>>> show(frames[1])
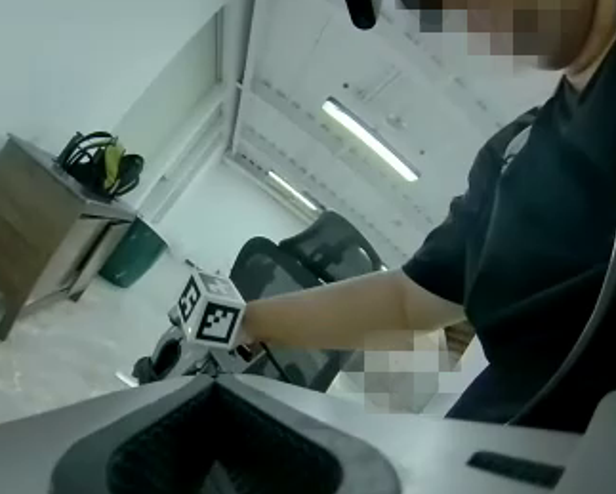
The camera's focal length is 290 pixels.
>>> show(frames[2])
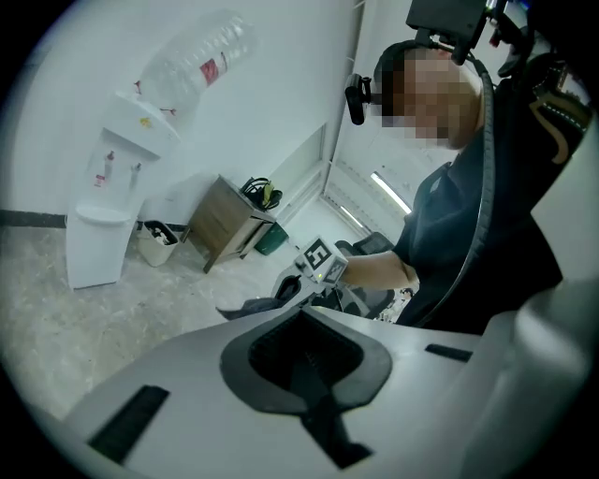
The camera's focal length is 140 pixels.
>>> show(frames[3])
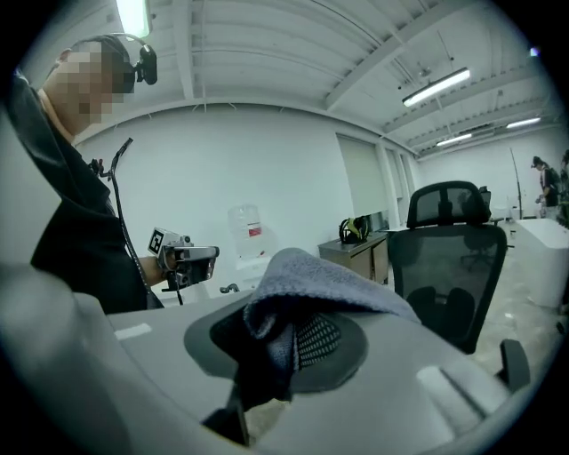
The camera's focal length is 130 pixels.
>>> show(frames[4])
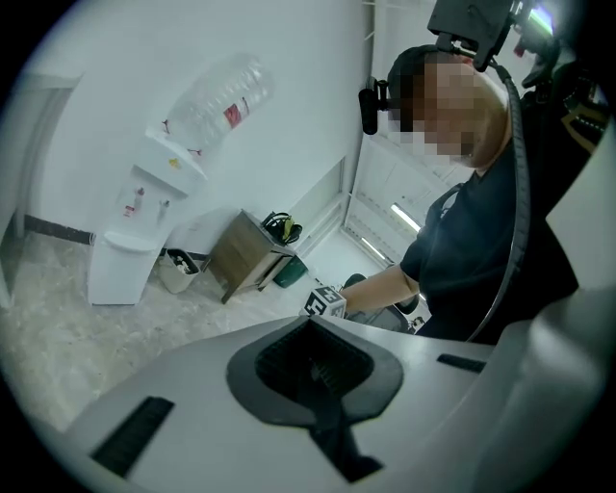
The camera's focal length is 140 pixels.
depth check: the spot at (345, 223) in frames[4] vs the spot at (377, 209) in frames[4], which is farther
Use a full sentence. Of the two, the spot at (345, 223) in frames[4] and the spot at (377, 209) in frames[4], the farther is the spot at (345, 223) in frames[4].
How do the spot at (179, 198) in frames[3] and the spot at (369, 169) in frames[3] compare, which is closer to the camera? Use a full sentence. Of the spot at (179, 198) in frames[3] and the spot at (369, 169) in frames[3], the shallower in depth is the spot at (179, 198) in frames[3].
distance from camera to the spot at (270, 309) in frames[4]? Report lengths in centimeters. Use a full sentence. The distance from the camera to the spot at (270, 309) in frames[4] comes out to 179.0 cm.
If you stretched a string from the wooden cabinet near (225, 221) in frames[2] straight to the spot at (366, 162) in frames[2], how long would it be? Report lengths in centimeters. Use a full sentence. The segment joining the wooden cabinet near (225, 221) in frames[2] and the spot at (366, 162) in frames[2] has a length of 310.2 cm.
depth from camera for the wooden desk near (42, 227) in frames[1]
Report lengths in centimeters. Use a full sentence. From the look of it, the wooden desk near (42, 227) in frames[1] is 78.2 cm from the camera.
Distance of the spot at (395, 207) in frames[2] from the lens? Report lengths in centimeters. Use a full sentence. Looking through the camera, the spot at (395, 207) in frames[2] is about 331.4 cm away.
